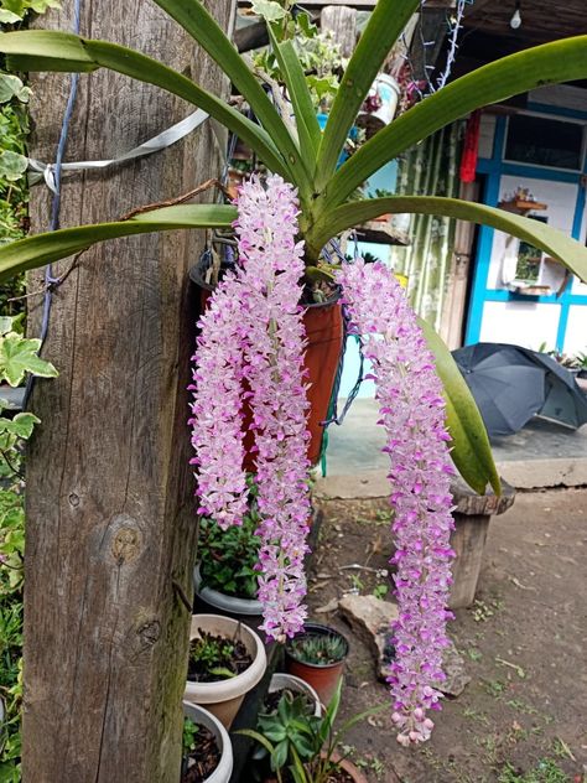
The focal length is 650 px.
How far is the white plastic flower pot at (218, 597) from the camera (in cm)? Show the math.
Opposite edges: (193, 575), (261, 615)
Real size ≈ 27.2 cm
Apparent size = √((261 − 193)² + (615 − 575)²) = 79 px
Distance = focal length × real size ÷ apparent size = 650 × 27.2 ÷ 79 = 223.8 cm
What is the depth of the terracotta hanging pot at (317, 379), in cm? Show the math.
Opposite edges: (313, 304), (313, 466)
Real size ≈ 22.5 cm
Apparent size = 466 − 304 = 162 px
Distance = focal length × real size ÷ apparent size = 650 × 22.5 ÷ 162 = 90.3 cm
